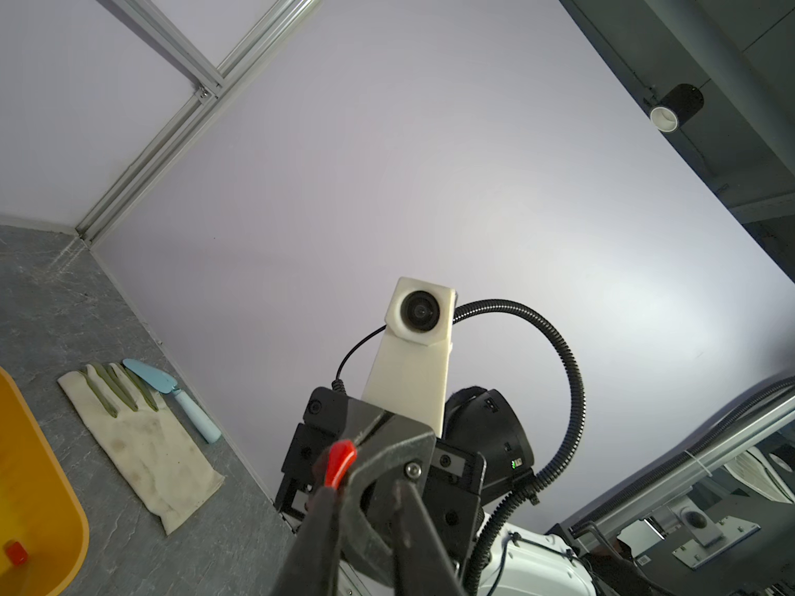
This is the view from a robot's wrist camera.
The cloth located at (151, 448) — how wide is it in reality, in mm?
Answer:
roughly 112 millimetres
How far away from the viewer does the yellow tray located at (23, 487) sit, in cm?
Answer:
Around 35 centimetres.
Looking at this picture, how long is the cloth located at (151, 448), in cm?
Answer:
It's 25 centimetres long.
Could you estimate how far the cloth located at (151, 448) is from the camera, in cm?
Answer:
The camera is 51 centimetres from the cloth located at (151, 448).
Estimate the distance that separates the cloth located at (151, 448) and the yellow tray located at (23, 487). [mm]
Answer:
roughly 168 millimetres
